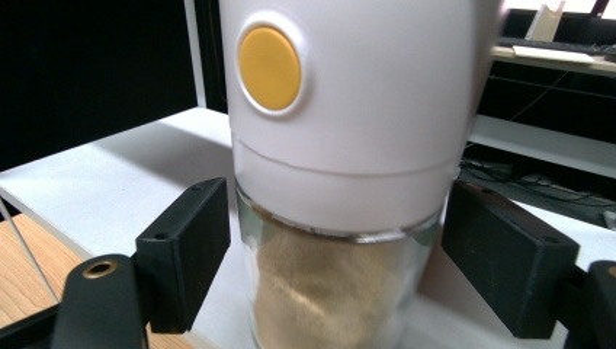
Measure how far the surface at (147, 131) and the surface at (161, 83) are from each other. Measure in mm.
A straight line from the surface at (147, 131) to the surface at (161, 83) would be 892 millimetres long.
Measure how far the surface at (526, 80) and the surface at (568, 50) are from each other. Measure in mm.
A straight line from the surface at (526, 80) to the surface at (568, 50) would be 297 millimetres long.
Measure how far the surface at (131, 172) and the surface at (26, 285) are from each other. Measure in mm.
A straight line from the surface at (131, 172) to the surface at (26, 285) would be 203 millimetres long.
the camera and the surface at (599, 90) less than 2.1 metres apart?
Yes.
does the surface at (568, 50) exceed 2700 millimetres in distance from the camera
No.
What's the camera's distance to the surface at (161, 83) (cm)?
In camera coordinates, the surface at (161, 83) has a depth of 102.7 centimetres.
